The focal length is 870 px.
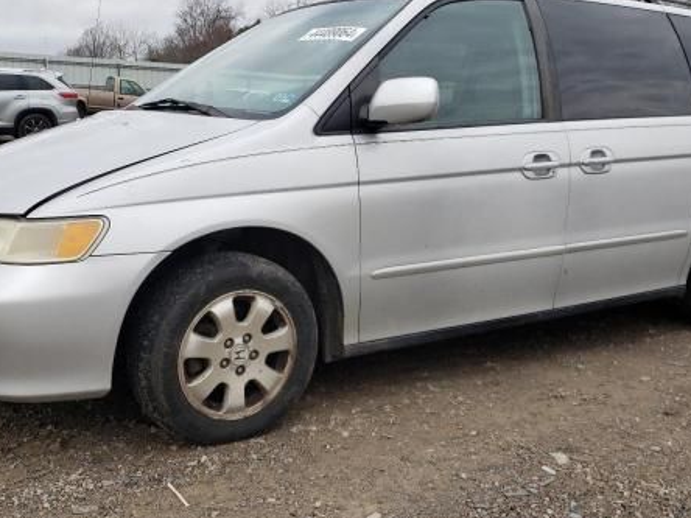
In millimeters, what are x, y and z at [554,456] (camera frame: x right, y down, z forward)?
(753, 710, 3158)

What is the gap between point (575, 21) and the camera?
161 inches

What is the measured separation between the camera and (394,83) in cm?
321

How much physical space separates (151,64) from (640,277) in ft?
102

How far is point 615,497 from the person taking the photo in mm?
2861

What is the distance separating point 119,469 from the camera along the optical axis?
2.98 metres

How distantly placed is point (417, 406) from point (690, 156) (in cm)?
195

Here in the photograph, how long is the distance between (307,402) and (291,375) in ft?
1.40

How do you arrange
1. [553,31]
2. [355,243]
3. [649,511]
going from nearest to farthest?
1. [649,511]
2. [355,243]
3. [553,31]

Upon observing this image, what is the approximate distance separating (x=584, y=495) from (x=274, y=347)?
1169 millimetres

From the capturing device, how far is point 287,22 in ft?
13.6

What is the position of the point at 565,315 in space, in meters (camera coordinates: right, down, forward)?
(1.03, 0.26, 4.10)

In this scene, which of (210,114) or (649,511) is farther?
(210,114)

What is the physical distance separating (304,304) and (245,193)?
0.47 meters

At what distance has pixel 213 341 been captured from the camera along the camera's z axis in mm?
3027

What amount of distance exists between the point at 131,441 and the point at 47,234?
34.2 inches

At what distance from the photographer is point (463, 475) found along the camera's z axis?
9.81 feet

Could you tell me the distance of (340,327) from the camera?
3.38 m

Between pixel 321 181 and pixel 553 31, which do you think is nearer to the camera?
pixel 321 181

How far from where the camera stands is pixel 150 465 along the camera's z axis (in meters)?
2.99

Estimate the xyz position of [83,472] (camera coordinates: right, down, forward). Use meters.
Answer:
(-0.88, 0.72, 2.94)

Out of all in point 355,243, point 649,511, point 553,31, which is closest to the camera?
point 649,511

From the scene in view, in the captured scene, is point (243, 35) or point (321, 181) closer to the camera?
point (321, 181)
